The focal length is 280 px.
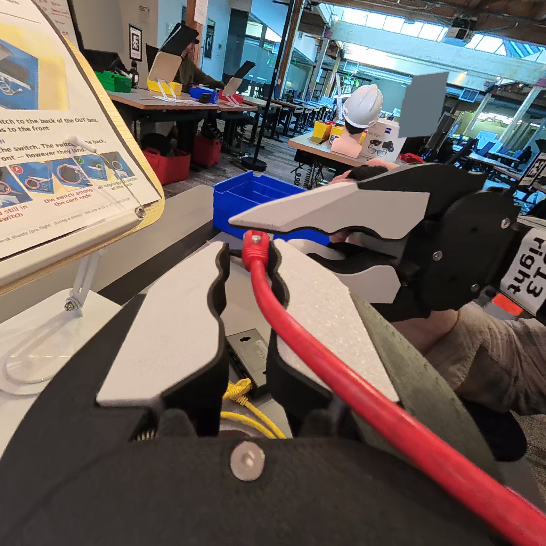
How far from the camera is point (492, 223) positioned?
0.166 meters

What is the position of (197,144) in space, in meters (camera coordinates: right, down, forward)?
(-0.947, -1.578, 3.306)

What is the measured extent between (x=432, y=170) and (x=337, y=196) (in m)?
0.050

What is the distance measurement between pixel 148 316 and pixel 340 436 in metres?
0.060

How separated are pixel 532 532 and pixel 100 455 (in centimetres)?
6.9

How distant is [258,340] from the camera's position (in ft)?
1.272

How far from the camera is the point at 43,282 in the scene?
0.388 meters

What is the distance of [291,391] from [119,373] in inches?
1.66

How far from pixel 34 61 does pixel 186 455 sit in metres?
0.367

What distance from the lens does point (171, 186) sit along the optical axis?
2656mm

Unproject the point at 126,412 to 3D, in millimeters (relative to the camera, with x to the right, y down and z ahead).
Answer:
(-32, 30, 59)

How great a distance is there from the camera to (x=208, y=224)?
0.669 metres

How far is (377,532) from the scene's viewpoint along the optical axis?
0.044 metres

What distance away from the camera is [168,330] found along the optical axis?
0.077 metres

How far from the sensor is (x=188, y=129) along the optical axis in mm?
3002

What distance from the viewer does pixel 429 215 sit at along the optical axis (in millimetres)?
162

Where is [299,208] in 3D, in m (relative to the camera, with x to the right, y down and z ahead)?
(0.011, -0.032, 0.136)

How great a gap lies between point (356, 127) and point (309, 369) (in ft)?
6.176
